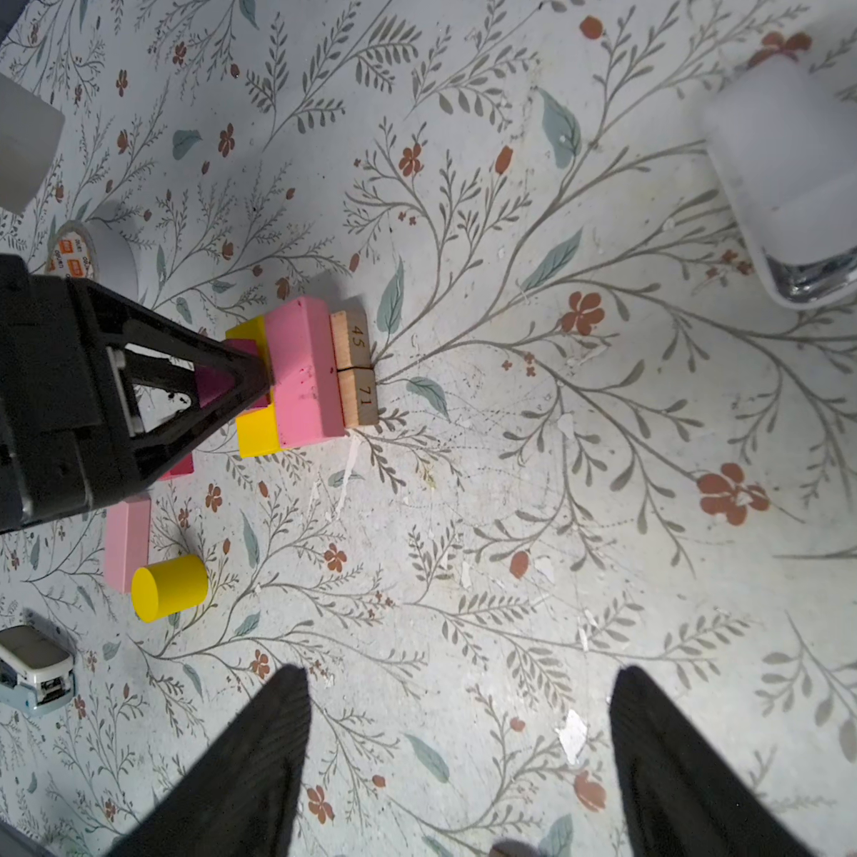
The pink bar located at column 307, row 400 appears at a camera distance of 211 millimeters.
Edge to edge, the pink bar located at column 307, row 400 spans 30 millimeters.
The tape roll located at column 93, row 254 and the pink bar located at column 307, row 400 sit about 230 millimeters from each other.
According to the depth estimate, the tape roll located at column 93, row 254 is 321 millimeters from the camera.
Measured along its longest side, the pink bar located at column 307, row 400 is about 60 millimeters.
